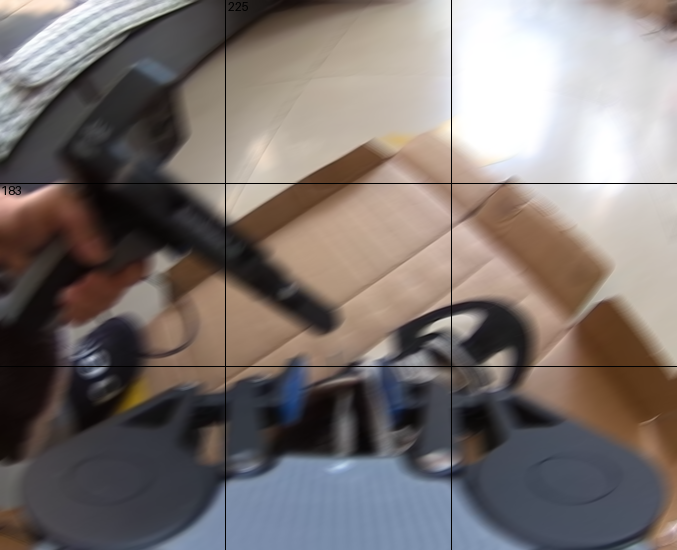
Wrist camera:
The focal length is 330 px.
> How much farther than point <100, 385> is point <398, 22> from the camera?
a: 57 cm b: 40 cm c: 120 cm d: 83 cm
b: 40 cm
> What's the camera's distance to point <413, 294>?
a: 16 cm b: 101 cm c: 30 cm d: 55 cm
c: 30 cm
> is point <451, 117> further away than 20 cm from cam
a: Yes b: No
a: Yes
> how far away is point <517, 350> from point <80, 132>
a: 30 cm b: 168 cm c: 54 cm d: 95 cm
a: 30 cm
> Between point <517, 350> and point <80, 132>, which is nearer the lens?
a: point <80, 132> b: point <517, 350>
a: point <80, 132>
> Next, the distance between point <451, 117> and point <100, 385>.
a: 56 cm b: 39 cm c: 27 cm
a: 56 cm
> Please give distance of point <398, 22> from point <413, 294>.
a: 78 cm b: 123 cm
a: 78 cm
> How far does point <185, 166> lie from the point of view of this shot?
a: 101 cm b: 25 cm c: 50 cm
c: 50 cm
